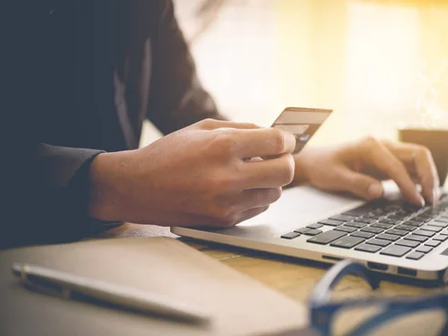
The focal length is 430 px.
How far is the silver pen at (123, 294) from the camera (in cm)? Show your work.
Edges: (13, 273), (210, 319)
True size across the view: about 13.4 cm
Size in pixels = sqrt((210 - 13)^2 + (319 - 273)^2) = 202 px
Depth = focal length * true size / size in pixels = 430 * 13.4 / 202 = 28.5 cm
